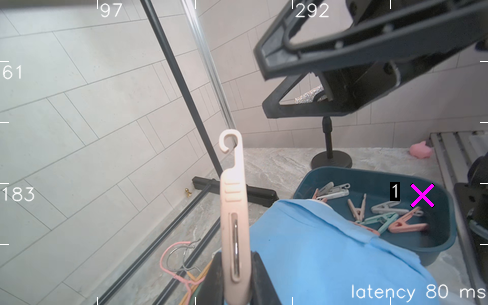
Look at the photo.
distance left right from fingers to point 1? 36.1 cm right
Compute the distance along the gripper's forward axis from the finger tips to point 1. about 20.3 cm
